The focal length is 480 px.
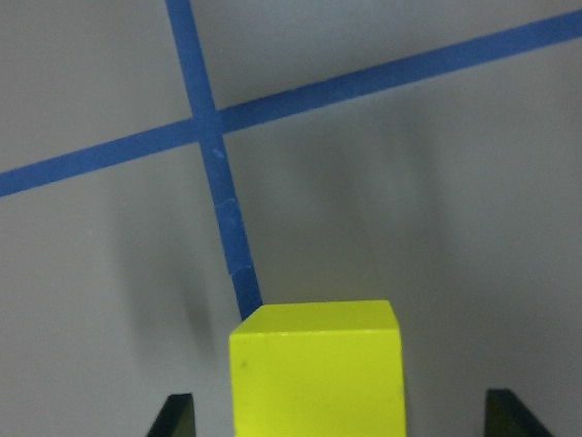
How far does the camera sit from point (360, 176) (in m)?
0.183

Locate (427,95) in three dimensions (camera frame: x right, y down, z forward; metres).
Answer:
(0.051, -0.047, 0.180)

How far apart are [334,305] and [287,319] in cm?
2.8

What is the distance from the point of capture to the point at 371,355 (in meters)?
0.132

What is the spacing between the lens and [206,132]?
0.627ft

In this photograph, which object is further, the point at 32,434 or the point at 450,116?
the point at 32,434

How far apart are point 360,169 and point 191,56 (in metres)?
0.081

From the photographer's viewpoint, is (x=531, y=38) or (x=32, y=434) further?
(x=32, y=434)

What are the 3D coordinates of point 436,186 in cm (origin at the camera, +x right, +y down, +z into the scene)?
(5.5, -1.2, 17.9)

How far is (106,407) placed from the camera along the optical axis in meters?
0.195

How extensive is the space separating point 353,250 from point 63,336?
125mm

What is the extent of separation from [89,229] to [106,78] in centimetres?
6.2

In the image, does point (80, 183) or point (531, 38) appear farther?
point (80, 183)

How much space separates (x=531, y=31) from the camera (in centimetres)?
17.6

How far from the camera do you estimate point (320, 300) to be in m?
0.184

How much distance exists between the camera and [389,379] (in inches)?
5.17

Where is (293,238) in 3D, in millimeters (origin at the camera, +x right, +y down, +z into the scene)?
(1, 8, 186)

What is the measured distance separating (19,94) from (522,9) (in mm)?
202

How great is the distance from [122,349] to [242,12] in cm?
14.3

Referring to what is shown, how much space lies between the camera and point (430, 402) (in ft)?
0.585

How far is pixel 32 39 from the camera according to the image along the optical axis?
20.2 centimetres
